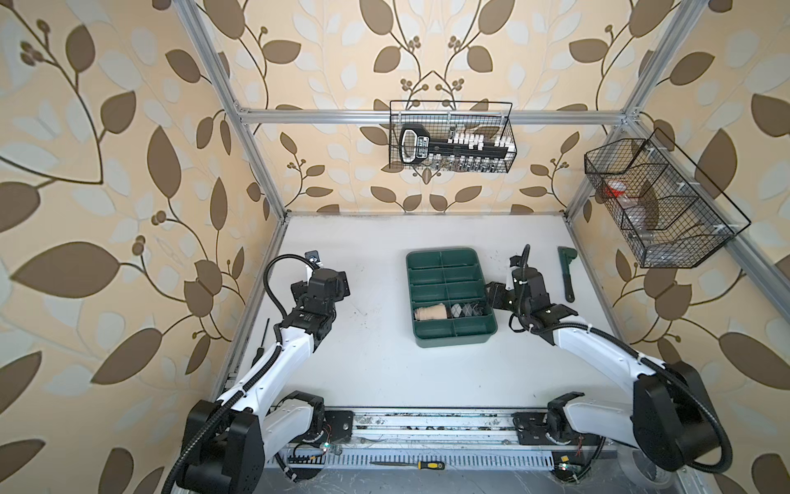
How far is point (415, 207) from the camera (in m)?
1.25
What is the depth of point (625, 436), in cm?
50.3
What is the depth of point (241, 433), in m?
0.39
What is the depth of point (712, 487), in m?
0.68
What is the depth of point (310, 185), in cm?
115.1
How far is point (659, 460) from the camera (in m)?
0.43
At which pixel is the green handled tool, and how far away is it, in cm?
(565, 255), 107.3 cm
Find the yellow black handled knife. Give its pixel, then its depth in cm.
(431, 464), 69.6 cm
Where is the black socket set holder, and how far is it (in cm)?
(416, 144), 84.9 cm
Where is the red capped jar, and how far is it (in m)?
(616, 188), 0.821 m
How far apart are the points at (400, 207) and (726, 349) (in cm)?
100.0
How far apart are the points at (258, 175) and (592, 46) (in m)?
1.10
